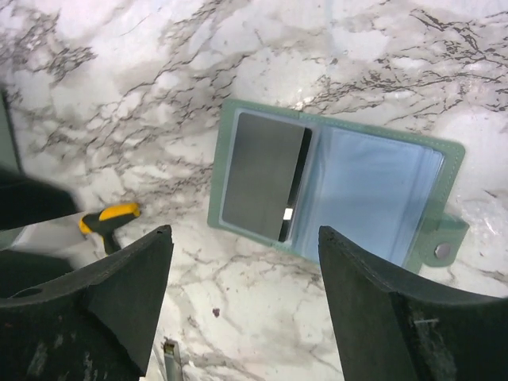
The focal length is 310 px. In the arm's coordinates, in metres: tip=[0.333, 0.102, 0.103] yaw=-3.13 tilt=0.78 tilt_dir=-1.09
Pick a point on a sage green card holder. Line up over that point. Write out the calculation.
Sage green card holder: pixel (295, 172)
Spot straight below the gripper: (295, 200)
Error right in the image ≈ 0.000 m
Error up in the image ≈ 0.019 m
Image right, in the arm's axes = (cos(yaw), sin(yaw)) = (cos(-3.13), sin(-3.13)) = (-1.000, -0.012)
Image up, in the arm's axes = (-sin(yaw), cos(yaw)) = (0.012, -1.000)
Move = error right × image right + error up × image up = 0.000 × (-1.000, -0.012) + 0.019 × (0.012, -1.000) = (0.000, -0.019) m
Target = tip + move = (0.333, 0.102) + (0.000, -0.019) = (0.333, 0.083) m
Distance to move = √(0.000² + (-0.019)²) = 0.019 m
Already lined up (within 0.02 m)? 0.019 < 0.02, so yes
